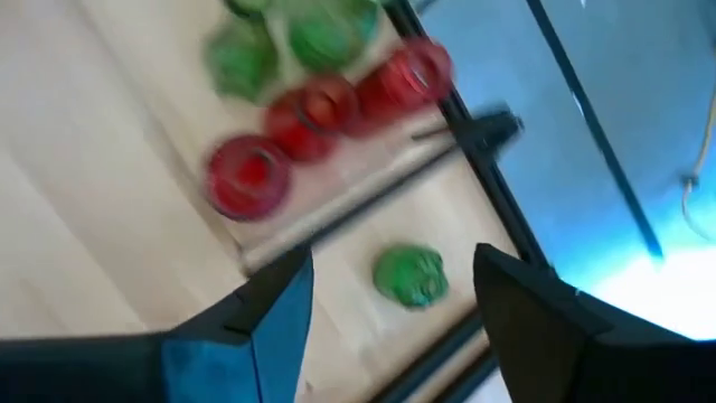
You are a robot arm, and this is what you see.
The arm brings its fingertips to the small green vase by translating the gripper 39 mm right, 142 mm down and 221 mm forward.
